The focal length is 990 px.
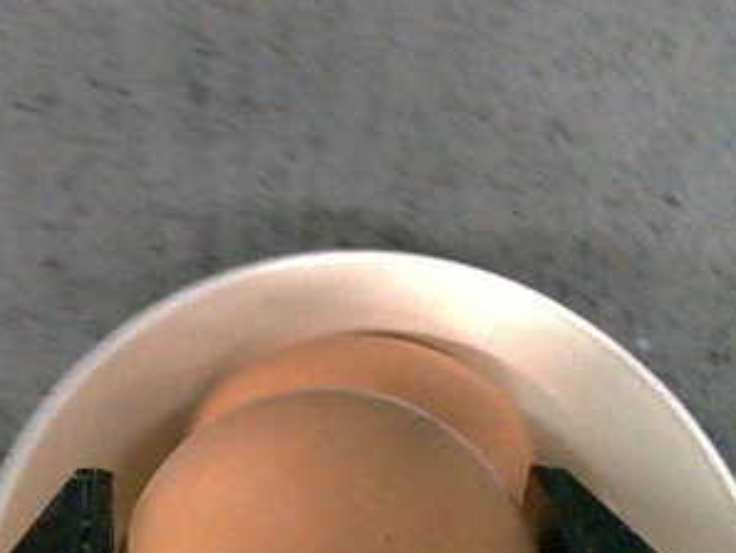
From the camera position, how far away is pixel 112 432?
0.147m

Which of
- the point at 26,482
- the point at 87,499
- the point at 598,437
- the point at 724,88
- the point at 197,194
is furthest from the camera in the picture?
the point at 724,88

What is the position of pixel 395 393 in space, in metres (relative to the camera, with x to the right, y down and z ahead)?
(0.004, 0.018, 0.156)

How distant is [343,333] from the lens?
161 mm

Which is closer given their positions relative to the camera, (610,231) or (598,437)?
(598,437)

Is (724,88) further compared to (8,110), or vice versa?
(724,88)

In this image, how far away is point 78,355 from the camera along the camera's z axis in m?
0.192

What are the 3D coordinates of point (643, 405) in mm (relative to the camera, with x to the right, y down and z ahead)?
(40, 19, 154)

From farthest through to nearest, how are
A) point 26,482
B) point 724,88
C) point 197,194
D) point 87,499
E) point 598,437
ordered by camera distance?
point 724,88
point 197,194
point 598,437
point 26,482
point 87,499

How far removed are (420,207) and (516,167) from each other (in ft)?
0.077

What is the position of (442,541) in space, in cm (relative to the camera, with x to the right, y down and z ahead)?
(0.6, 2.2, 8.3)

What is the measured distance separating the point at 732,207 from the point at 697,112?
2.3 centimetres

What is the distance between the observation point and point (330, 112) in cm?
22.0

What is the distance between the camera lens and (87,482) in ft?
0.294

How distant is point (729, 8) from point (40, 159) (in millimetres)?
162

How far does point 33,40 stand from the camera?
8.67 inches

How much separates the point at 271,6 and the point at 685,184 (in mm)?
100

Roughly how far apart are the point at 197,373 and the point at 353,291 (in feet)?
0.091

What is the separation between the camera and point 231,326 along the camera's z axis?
0.154 metres

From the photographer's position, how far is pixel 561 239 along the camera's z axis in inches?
8.41

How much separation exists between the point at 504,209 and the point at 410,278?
6.4 centimetres

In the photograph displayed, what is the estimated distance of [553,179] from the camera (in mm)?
219
